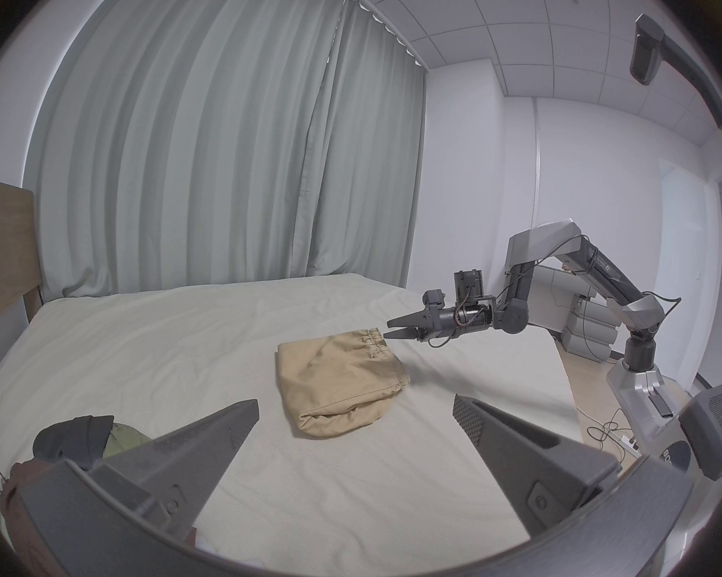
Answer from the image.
Tell me the distance from the viewpoint to the point at (359,406). A rough figure will do. 32 cm
Say the depth of the point at (227,247). A rough figure will do. 99 cm
Find the depth of the point at (286,318). A rough figure will do. 68 cm
Determine whether the point at (446,253) or the point at (183,195) is closer to the camera. The point at (183,195)
Compare the point at (232,216) with the point at (360,489): which one is closer to the camera? The point at (360,489)
How far would I have to move to get from the point at (232,216) to the point at (446,253) in a straight line? A rough figure will do. 188 cm
